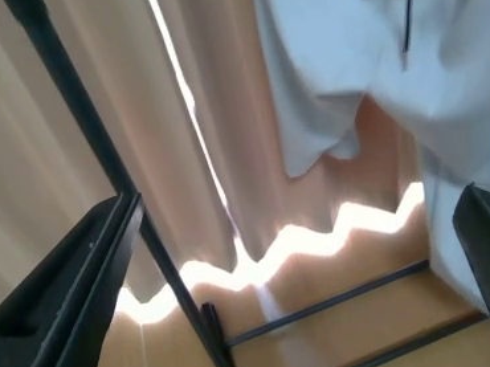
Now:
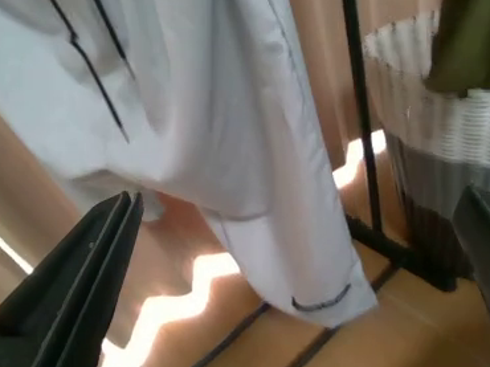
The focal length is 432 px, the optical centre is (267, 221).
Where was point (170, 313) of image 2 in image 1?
[304, 245]
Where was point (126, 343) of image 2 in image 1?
[260, 258]
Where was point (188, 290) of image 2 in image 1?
[329, 231]
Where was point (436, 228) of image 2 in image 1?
out of view
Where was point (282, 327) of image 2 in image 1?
[412, 298]
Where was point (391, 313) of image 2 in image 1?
out of view
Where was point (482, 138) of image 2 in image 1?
out of view
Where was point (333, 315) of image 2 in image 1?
out of view
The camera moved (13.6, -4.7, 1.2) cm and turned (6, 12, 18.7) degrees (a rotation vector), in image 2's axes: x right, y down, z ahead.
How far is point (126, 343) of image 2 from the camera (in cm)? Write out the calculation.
In image 1: (260, 258)
Lens distortion: small
Without the rotation = (260, 258) rotated by (-6, -12, -18.7) degrees = (189, 320)
Shift in x = 189 - 126 = 63 px
Pixels from centre = 189 - 267 = -78 px
Depth = (focal length * move right - pixels from centre * move ahead) / shift = (432 * 13.6 - (-78) * 1.2) / 63 = (5875.2 - (-93.6)) / 63 = 5968.8 / 63 = 94.7 cm
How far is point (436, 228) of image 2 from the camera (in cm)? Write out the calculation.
In image 1: out of view, so can't triangulate
Depth: about 86.1 cm
